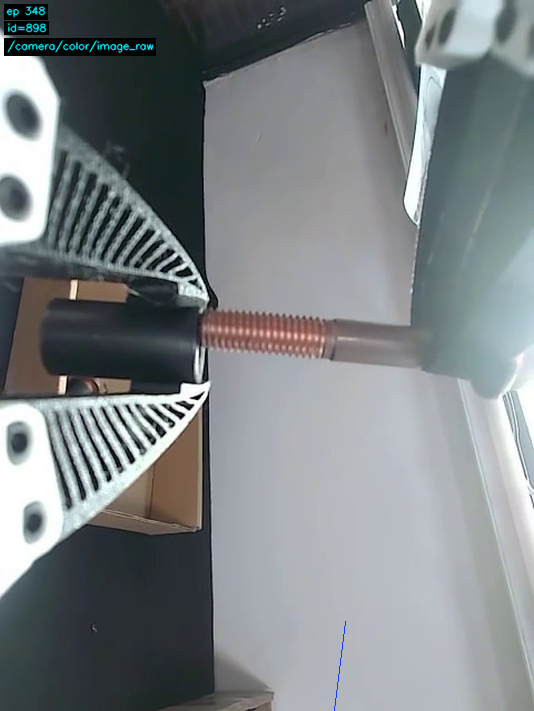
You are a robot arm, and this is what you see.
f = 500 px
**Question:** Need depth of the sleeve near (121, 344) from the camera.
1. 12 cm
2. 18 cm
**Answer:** 1.

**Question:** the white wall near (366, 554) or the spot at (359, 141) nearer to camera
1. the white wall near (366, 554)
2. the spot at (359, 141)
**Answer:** 1.

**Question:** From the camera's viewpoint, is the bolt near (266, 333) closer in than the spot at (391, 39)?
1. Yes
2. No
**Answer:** 1.

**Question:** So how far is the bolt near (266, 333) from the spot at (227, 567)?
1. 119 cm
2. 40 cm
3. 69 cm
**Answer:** 2.

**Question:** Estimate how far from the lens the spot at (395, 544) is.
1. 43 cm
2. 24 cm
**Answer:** 1.

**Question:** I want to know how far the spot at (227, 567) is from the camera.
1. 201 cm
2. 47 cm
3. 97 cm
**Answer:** 2.

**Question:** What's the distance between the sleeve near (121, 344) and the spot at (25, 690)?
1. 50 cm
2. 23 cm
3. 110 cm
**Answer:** 2.

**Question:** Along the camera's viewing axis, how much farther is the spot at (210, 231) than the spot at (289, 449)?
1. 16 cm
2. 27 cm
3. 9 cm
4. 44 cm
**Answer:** 1.

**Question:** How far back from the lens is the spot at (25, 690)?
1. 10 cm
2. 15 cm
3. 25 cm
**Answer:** 3.

